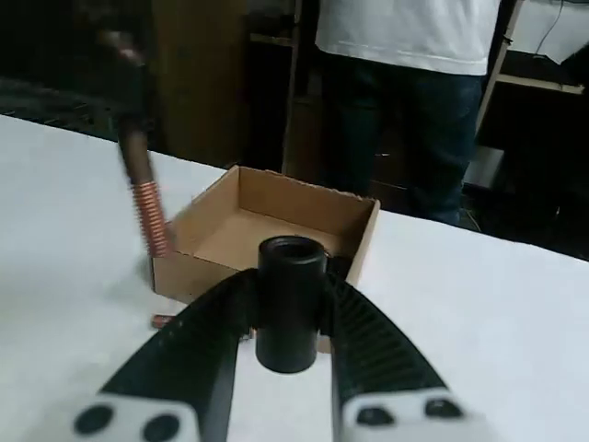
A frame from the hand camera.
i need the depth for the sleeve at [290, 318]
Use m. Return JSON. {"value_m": 0.130}
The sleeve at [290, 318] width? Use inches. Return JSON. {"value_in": 0.8}
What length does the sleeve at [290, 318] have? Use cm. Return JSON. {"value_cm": 4.6}
